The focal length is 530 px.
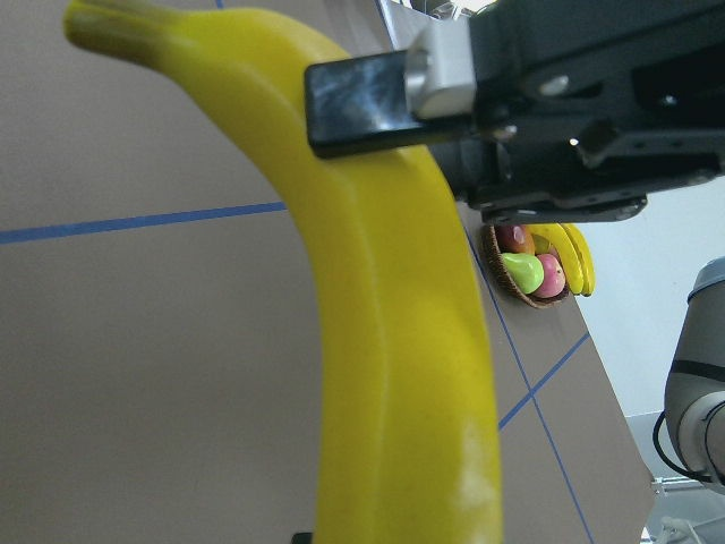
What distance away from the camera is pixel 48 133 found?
1.467 feet

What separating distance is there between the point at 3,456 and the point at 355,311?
0.34 meters

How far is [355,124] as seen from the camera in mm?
128

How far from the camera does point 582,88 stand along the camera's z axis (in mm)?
110

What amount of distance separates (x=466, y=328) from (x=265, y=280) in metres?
0.45

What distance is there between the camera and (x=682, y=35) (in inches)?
3.69

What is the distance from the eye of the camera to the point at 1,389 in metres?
0.36

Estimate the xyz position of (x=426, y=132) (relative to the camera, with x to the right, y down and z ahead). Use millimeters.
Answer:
(15, -34, 126)

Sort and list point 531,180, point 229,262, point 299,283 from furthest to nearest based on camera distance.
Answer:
point 299,283
point 229,262
point 531,180

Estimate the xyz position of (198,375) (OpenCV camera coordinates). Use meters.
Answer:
(-0.148, 0.092, 0.476)

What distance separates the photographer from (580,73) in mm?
101

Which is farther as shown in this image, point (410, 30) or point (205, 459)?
point (410, 30)

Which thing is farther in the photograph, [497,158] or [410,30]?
[410,30]

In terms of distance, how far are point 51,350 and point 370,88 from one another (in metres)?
0.37

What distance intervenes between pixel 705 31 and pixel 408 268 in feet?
0.25

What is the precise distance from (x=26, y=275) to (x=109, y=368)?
94 mm

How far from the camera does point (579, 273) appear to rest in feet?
3.31

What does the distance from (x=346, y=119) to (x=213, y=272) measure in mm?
423

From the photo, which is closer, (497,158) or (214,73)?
(214,73)

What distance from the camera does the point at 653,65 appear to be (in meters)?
0.11

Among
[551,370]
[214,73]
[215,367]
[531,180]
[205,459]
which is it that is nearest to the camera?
[214,73]

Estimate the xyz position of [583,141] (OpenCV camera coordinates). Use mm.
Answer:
(53, -32, 126)

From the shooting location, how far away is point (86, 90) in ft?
1.59
